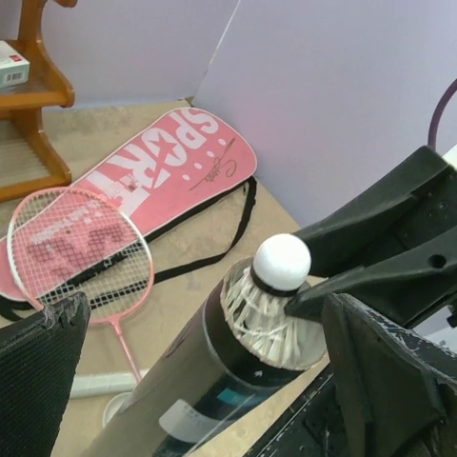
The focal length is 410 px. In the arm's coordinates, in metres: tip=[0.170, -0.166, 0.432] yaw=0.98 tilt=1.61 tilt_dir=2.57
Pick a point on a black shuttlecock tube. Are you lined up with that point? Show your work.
Black shuttlecock tube: pixel (208, 381)
Where the gripper would land, going straight down: below the picture
Gap right in the picture ≈ 0.034 m
Gap up in the picture ≈ 0.013 m
Picture right, in the arm's axes = (cos(yaw), sin(yaw)) = (cos(0.98), sin(0.98)) = (0.557, 0.830)
Picture up, in the arm's axes = (-sin(yaw), cos(yaw)) = (-0.830, 0.557)
Move = gap right * picture right + gap up * picture up = 0.034 * (0.557, 0.830) + 0.013 * (-0.830, 0.557) = (0.008, 0.035) m
Target = tip + move = (0.170, -0.166) + (0.008, 0.035) = (0.178, -0.131) m
Length of the move = sqrt(0.008^2 + 0.035^2) = 0.036 m
Lined up (within 0.02 m)? 0.036 >= 0.02, so no
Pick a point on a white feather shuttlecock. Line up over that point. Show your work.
White feather shuttlecock: pixel (285, 340)
Where the gripper would land, going straight down: below the picture
Gap right in the picture ≈ 0.050 m
Gap up in the picture ≈ 0.015 m
Picture right, in the arm's axes = (cos(yaw), sin(yaw)) = (cos(0.98), sin(0.98)) = (0.557, 0.830)
Picture up, in the arm's axes = (-sin(yaw), cos(yaw)) = (-0.830, 0.557)
Move = gap right * picture right + gap up * picture up = 0.050 * (0.557, 0.830) + 0.015 * (-0.830, 0.557) = (0.015, 0.050) m
Target = tip + move = (0.170, -0.166) + (0.015, 0.050) = (0.185, -0.116) m
Length of the move = sqrt(0.015^2 + 0.050^2) = 0.052 m
Lined up before moving (within 0.02 m)? 0.052 >= 0.02, so no
